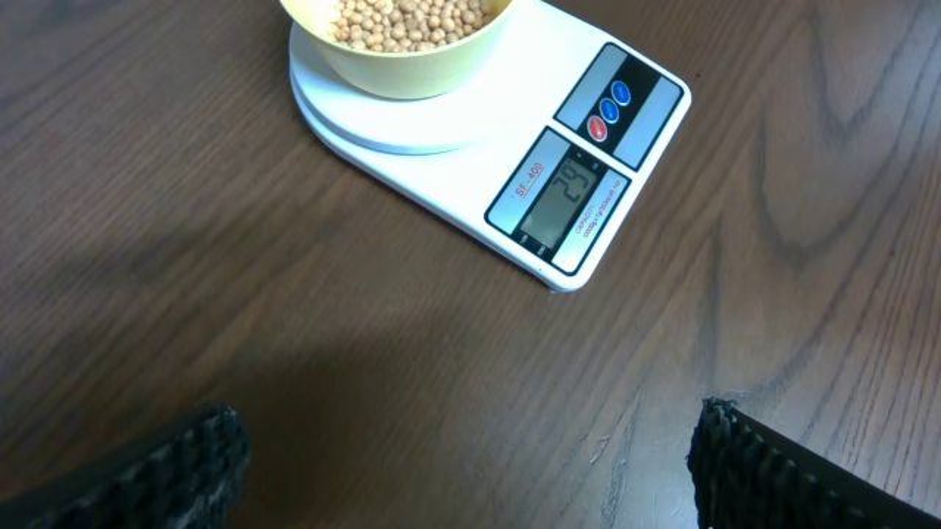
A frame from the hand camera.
**How far away from the fingertips is the scale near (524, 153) in m?**
about 0.187 m

**left or right to line up w/ the display near (566, 193)?**
right

**What is the projected distance from the fingertips to the pale yellow-green bowl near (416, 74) along the approach direction in m?**
about 0.160 m

